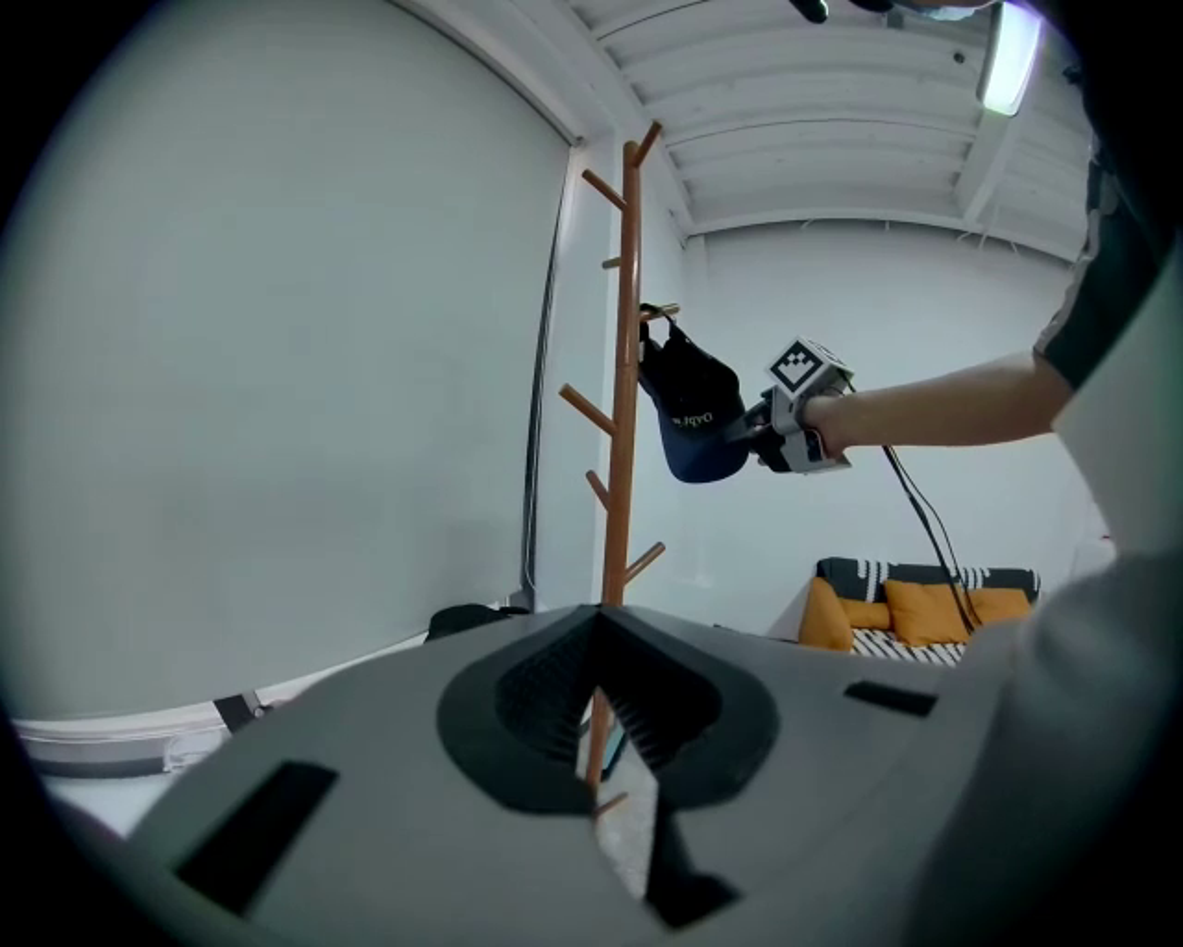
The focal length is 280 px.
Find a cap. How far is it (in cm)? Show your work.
Position in the image: (692, 389)
Endpoints: (657, 410), (738, 383)
Span in pixels = √((738 - 657)² + (410 - 383)²) = 85 px
Actual span ≈ 13.5 cm
Distance = focal length × actual span / span in pixels = 280 × 13.5 / 85 = 44.5 cm
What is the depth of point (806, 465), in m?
0.318
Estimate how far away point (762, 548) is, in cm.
137.7
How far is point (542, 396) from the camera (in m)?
0.908
